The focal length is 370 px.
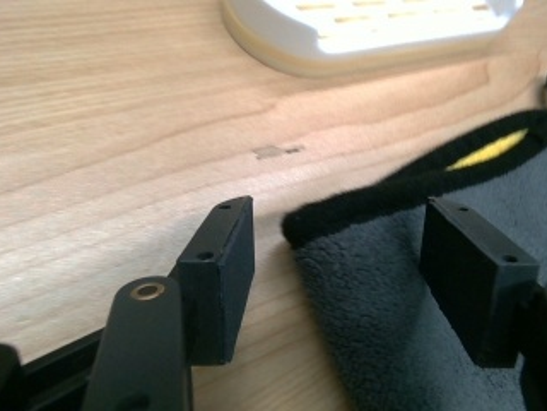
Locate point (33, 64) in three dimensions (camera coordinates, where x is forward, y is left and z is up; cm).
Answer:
(12.8, 7.8, 4.6)

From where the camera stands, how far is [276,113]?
144mm

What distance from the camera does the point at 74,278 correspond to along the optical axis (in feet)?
0.335

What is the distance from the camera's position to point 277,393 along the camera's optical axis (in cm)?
10.1

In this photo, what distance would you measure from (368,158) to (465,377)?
0.084 meters

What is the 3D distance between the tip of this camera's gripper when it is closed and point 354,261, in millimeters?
17

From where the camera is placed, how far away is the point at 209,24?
15.6 centimetres

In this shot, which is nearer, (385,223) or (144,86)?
(385,223)

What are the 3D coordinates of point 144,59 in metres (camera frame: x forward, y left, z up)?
(0.140, 0.047, 0.054)

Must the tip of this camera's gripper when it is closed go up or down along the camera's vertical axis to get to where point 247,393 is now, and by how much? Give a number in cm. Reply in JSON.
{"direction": "down", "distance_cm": 4.2}

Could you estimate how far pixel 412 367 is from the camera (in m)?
0.088

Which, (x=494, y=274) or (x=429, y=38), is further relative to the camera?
(x=429, y=38)

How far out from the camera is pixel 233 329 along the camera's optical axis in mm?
76

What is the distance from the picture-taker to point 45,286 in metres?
0.100

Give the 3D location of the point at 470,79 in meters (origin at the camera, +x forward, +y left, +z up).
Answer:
(0.187, -0.104, 0.066)

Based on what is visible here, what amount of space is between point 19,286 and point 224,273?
62mm

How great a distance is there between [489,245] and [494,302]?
0.039 ft

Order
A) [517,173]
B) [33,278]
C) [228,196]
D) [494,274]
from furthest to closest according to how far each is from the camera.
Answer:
1. [517,173]
2. [228,196]
3. [33,278]
4. [494,274]

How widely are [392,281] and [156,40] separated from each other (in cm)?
12.3

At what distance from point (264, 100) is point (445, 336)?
4.08 inches

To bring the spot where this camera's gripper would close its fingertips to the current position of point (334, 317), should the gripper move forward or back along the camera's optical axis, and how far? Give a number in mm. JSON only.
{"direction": "back", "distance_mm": 21}

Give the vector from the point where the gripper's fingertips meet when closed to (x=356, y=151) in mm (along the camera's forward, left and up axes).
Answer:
(33, -14, 29)

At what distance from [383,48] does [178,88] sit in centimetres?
9.0

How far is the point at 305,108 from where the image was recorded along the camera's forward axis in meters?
0.149

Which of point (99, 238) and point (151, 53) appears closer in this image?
point (99, 238)

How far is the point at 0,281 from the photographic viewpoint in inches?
3.85

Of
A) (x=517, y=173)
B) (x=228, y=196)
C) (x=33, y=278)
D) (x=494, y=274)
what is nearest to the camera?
(x=494, y=274)
